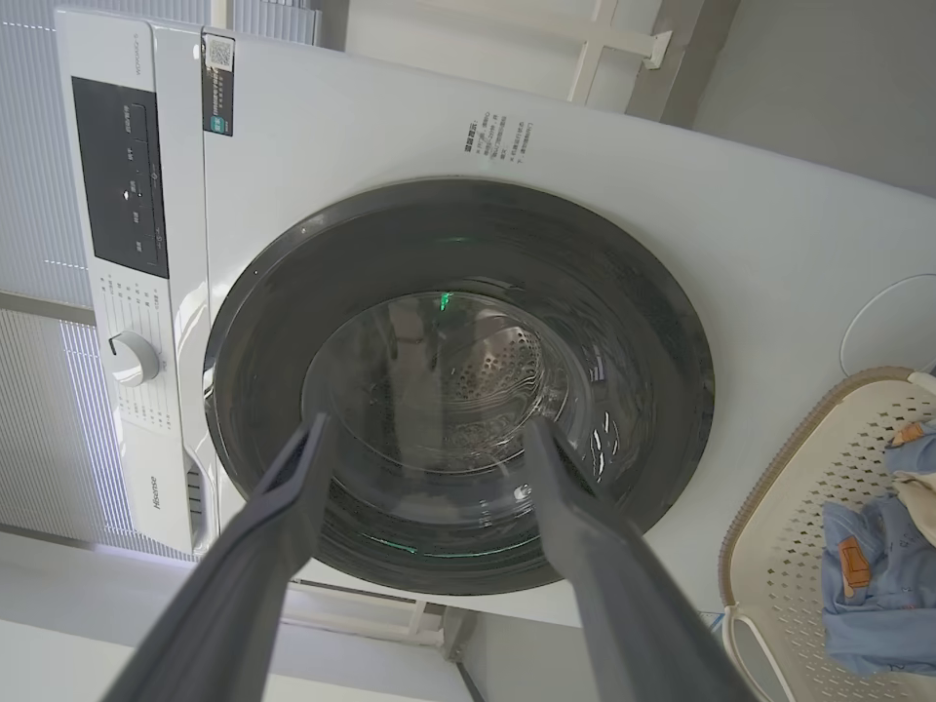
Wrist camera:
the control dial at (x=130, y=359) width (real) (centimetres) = 5.1
